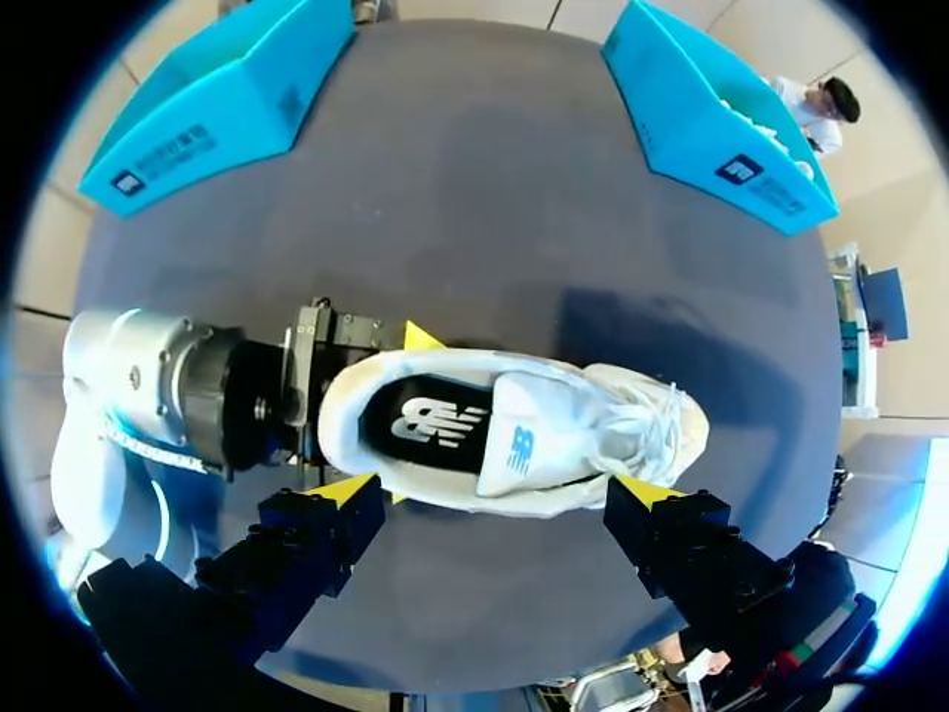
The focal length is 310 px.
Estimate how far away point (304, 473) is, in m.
0.17
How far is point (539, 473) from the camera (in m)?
0.16
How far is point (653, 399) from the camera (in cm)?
18.9
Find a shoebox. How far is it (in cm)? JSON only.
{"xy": [690, 140], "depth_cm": 21.7}
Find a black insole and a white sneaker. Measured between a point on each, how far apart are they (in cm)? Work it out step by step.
Black insole: at (430, 422), depth ≈ 19.6 cm
White sneaker: at (463, 429), depth ≈ 20.2 cm
Gap across the image ≈ 2.1 cm
Depth gap = 20.2 - 19.6 = 0.6 cm
Distance = √(gap across the image² + depth gap²) = √(2.1² + 0.6²) = 2.2 cm
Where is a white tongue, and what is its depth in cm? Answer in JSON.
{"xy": [541, 436], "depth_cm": 15.5}
